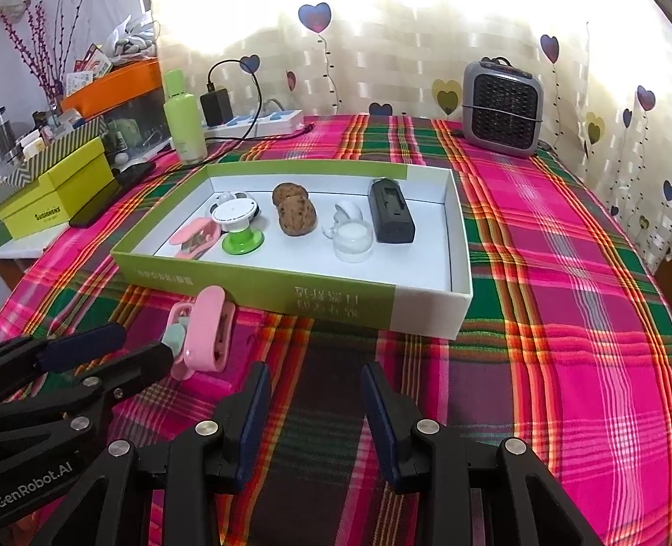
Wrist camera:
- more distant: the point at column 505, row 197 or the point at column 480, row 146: The point at column 480, row 146.
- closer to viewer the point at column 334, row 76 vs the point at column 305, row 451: The point at column 305, row 451.
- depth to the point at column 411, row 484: 6.3 centimeters.
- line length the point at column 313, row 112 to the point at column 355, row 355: 54.0 centimeters.
